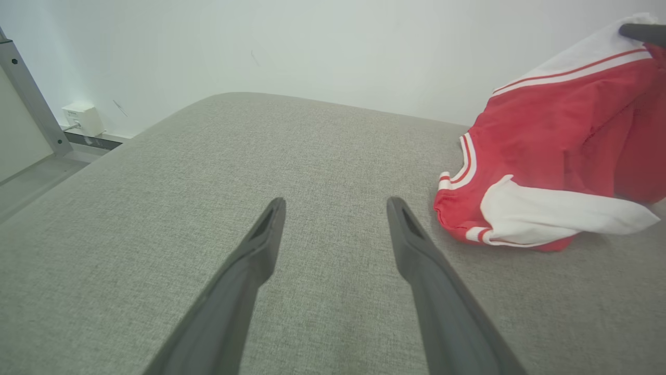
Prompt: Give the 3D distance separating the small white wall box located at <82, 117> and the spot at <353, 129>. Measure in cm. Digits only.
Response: 91.4

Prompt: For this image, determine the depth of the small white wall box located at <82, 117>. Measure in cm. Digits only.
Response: 74.1

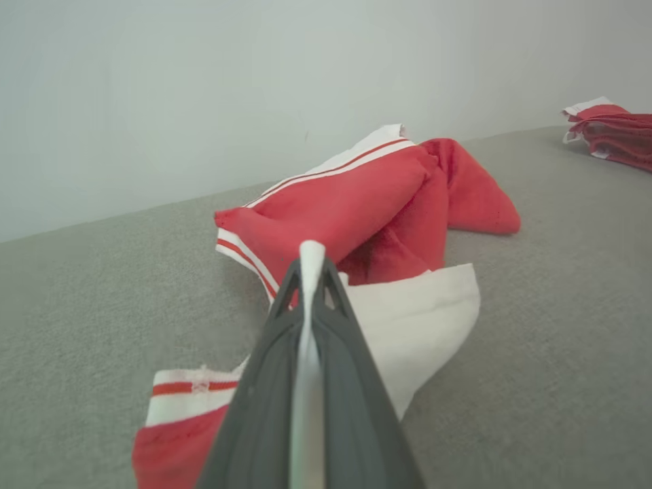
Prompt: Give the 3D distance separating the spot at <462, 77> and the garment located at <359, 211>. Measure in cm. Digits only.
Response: 56.3

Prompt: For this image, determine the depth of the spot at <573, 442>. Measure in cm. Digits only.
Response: 15.2

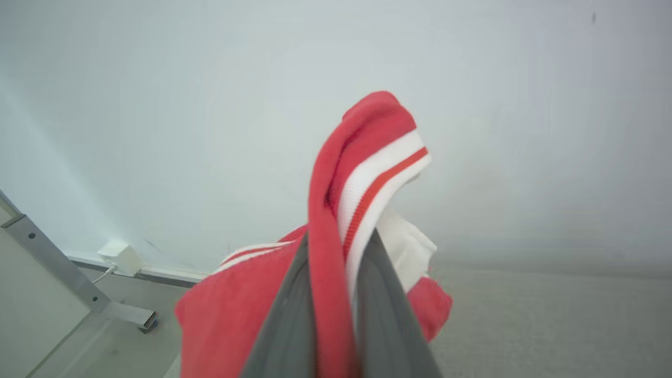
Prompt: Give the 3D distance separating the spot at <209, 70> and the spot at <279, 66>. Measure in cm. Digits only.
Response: 11.2

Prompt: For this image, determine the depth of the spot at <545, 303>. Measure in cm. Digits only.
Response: 24.6

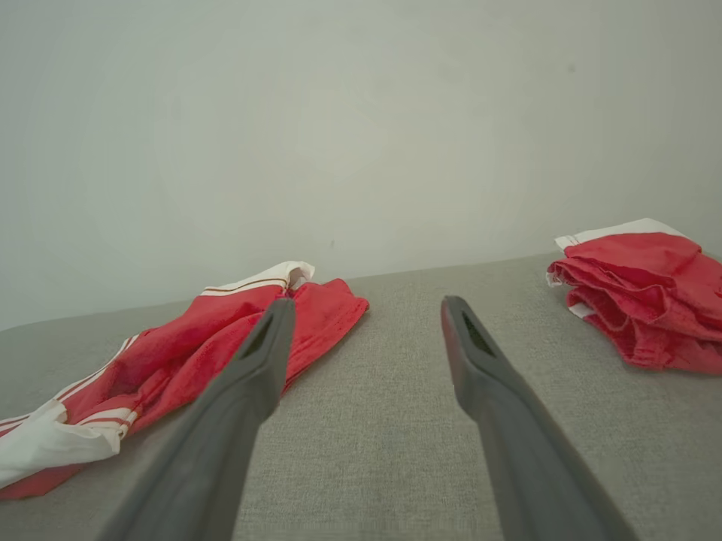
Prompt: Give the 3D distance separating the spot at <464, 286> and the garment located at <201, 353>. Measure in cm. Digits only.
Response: 26.4

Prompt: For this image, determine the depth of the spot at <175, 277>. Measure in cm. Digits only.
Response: 69.9

